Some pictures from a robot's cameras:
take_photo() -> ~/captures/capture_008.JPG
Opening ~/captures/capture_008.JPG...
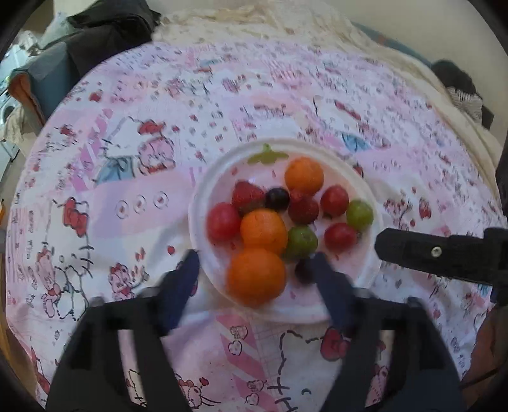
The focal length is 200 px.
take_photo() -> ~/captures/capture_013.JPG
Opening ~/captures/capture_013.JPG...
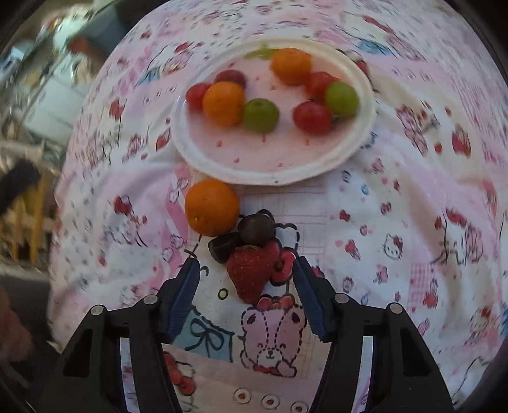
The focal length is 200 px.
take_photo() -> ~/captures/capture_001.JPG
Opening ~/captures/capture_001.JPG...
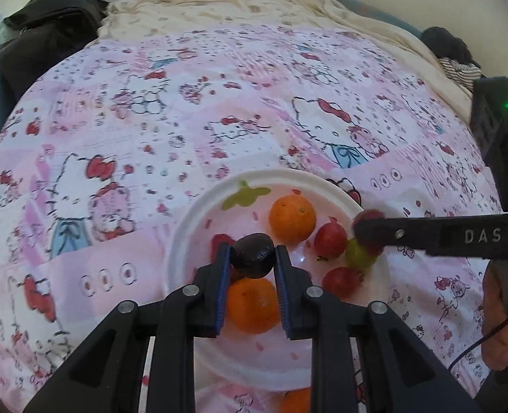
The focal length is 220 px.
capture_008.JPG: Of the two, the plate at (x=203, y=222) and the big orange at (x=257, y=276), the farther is the plate.
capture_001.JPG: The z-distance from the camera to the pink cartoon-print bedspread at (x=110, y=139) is 21 centimetres.
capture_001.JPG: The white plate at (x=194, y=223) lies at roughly 18 centimetres from the camera.
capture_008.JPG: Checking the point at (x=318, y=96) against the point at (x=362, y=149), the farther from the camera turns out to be the point at (x=318, y=96).
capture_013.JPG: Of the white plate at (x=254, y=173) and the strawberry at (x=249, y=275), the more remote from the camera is the white plate.
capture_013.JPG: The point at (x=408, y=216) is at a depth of 11 centimetres.
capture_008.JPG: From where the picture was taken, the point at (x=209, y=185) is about 18 centimetres away.
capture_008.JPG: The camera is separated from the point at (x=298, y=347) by 13 centimetres.
